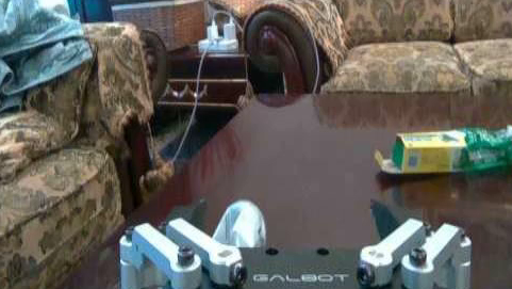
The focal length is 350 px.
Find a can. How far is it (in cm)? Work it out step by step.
Pixel: (242, 226)
Edges: (217, 223), (265, 223)
Span in pixels = 265 − 217 = 48 px
Real span ≈ 5.5 cm
Distance from the camera = focal length × real span / span in pixels = 350 × 5.5 / 48 = 40.1 cm
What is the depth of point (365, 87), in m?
1.292
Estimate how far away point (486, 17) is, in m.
1.615
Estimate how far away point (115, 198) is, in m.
0.948
